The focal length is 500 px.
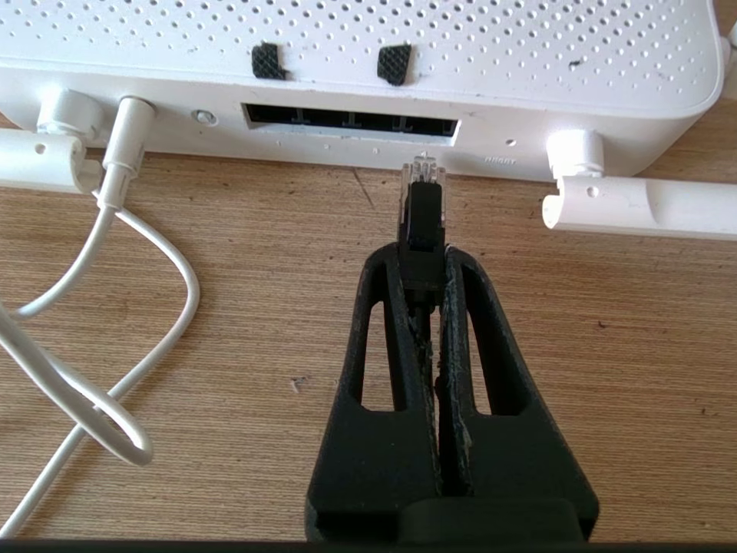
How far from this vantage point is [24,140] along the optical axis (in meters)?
0.121

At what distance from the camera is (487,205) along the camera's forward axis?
0.151 metres

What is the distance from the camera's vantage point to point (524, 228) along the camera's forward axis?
0.148 meters

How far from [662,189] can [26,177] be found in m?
0.157

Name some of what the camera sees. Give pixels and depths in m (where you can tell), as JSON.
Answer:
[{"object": "router", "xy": [315, 69], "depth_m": 0.121}, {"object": "ethernet cable", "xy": [422, 201]}]

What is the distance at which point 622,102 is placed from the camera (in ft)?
0.397

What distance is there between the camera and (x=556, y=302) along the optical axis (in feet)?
0.462

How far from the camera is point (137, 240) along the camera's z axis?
0.143 m

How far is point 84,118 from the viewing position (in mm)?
128

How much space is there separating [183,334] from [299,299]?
1.27 inches

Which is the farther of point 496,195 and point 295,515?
point 496,195

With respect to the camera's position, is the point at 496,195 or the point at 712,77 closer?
the point at 712,77

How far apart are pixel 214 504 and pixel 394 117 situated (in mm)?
110

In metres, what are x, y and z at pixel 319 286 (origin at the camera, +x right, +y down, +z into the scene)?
(-0.014, 0.003, 0.140)

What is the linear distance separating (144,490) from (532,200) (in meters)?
0.133

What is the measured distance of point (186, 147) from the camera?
0.147 metres

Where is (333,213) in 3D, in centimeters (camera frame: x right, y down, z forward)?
(-1.0, -1.8, 14.8)
